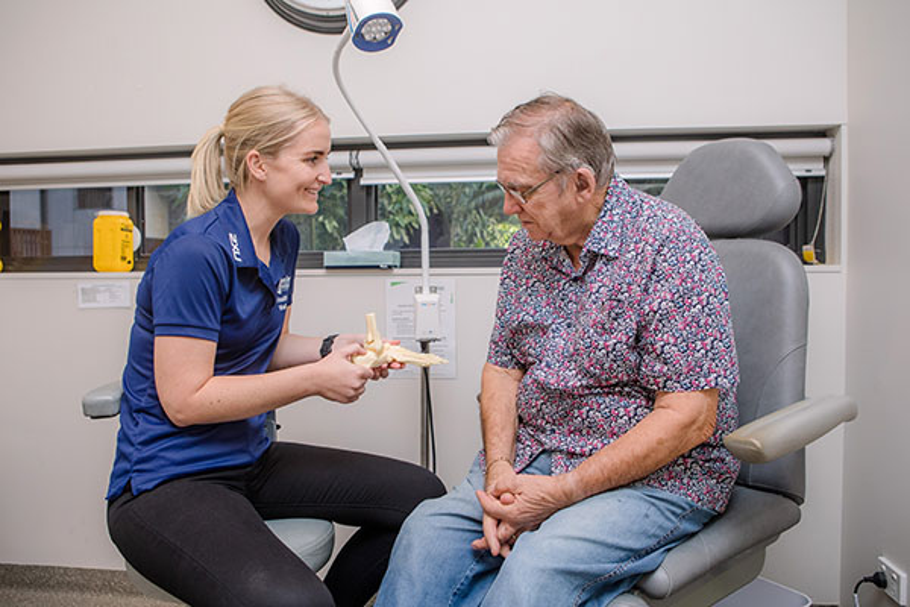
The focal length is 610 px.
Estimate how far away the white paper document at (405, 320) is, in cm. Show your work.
Edge pixels: (412, 277), (412, 376)
True size ≈ 28.5 cm
Apparent size = 376 - 277 = 99 px
Distance = focal length · true size / apparent size = 610 · 28.5 / 99 = 175.6 cm
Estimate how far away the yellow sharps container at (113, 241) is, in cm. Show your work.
Edge pixels: (113, 210), (113, 272)
True size ≈ 18.9 cm
Apparent size = 272 - 210 = 62 px
Distance = focal length · true size / apparent size = 610 · 18.9 / 62 = 186.0 cm
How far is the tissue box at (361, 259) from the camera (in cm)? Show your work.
Edge pixels: (322, 259), (400, 259)
True size ≈ 22.2 cm
Apparent size = 400 - 322 = 78 px
Distance = focal length · true size / apparent size = 610 · 22.2 / 78 = 173.6 cm
